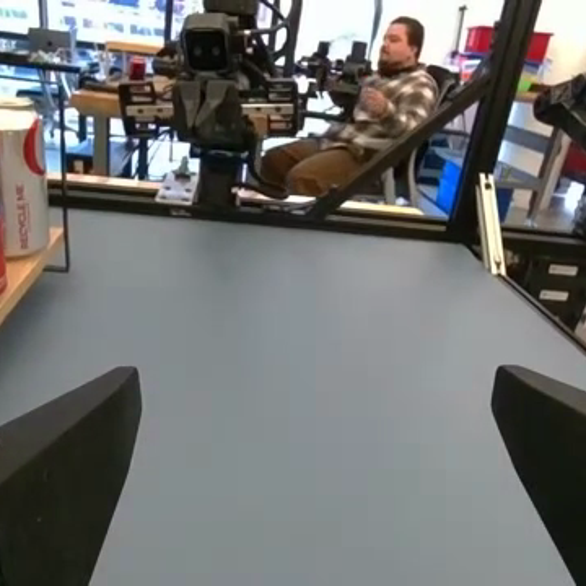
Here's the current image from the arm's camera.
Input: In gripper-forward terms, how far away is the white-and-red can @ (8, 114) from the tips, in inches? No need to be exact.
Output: 13 in
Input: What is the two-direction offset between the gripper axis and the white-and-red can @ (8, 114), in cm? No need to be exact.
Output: left by 22 cm; up by 5 cm
